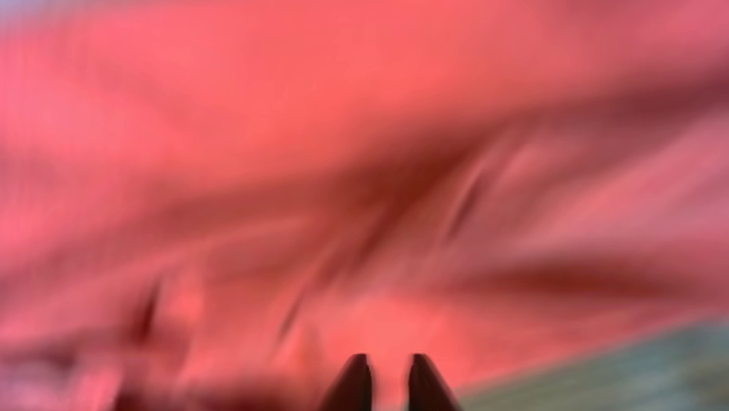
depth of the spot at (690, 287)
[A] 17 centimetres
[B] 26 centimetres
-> A
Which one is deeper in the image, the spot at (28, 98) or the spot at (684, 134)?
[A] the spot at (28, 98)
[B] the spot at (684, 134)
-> B
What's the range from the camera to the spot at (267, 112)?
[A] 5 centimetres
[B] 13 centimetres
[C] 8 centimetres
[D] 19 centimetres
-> B
